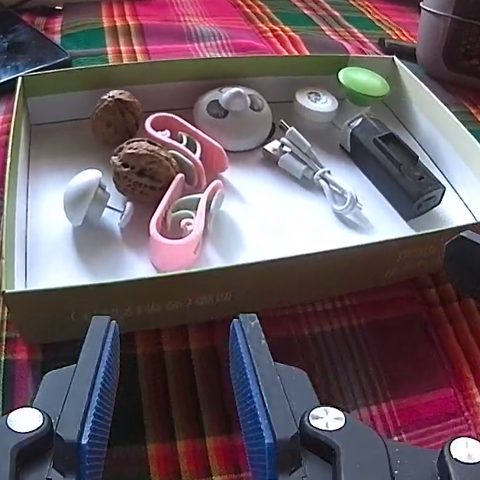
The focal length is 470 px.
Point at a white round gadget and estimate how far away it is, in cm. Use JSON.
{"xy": [234, 116], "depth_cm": 24.8}
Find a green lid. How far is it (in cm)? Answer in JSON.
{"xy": [362, 85], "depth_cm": 25.5}
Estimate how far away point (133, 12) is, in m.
0.39
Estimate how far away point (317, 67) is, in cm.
27.3
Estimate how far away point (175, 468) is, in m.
0.14
